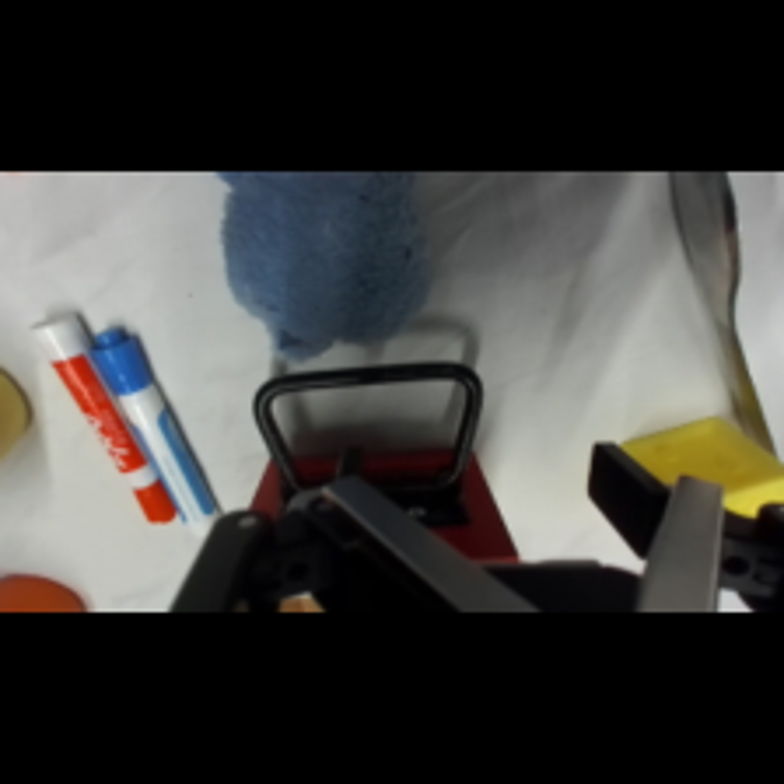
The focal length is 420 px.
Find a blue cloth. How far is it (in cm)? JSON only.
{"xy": [323, 260], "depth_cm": 14.4}
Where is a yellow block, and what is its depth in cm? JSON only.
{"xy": [712, 449], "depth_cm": 22.9}
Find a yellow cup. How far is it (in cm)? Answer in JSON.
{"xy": [15, 414], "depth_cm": 21.2}
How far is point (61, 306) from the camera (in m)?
0.20
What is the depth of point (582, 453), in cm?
25.3
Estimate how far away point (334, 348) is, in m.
0.21
